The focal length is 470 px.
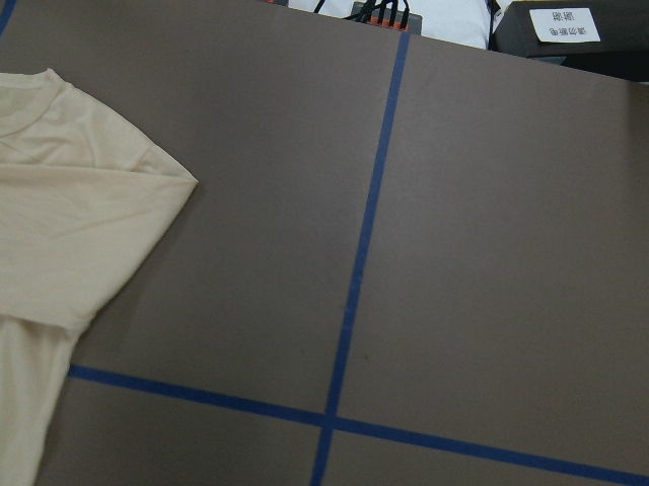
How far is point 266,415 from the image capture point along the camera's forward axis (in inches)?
14.97

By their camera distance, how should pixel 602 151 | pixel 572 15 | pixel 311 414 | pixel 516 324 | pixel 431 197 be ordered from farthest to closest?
pixel 572 15 → pixel 602 151 → pixel 431 197 → pixel 516 324 → pixel 311 414

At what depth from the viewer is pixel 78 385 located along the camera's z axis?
1.234ft

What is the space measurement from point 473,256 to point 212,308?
0.239 metres

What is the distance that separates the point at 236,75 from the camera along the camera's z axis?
0.470 meters

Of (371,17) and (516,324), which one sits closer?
(516,324)

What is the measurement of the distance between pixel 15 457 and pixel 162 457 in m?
0.110

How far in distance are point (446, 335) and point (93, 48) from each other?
439 mm

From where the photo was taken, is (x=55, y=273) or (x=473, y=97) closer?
(x=55, y=273)

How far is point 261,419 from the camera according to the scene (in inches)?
14.92

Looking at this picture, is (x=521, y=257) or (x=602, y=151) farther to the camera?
(x=602, y=151)

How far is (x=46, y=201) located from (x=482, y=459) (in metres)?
0.435

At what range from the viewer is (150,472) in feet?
1.188

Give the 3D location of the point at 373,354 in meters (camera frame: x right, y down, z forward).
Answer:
(0.041, 0.097, 0.401)

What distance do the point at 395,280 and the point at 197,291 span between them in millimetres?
175

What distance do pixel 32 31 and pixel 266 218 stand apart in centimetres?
30.7

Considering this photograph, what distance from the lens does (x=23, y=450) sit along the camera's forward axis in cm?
35.7

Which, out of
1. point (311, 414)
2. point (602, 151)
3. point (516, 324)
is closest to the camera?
point (311, 414)

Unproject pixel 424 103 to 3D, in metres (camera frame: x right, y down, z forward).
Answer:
(0.100, -0.140, 0.476)

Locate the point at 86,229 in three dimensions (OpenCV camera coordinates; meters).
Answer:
(-0.211, -0.011, 0.413)

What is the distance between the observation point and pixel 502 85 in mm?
490

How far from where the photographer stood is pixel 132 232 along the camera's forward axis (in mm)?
414

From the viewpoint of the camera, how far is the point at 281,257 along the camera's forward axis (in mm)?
419
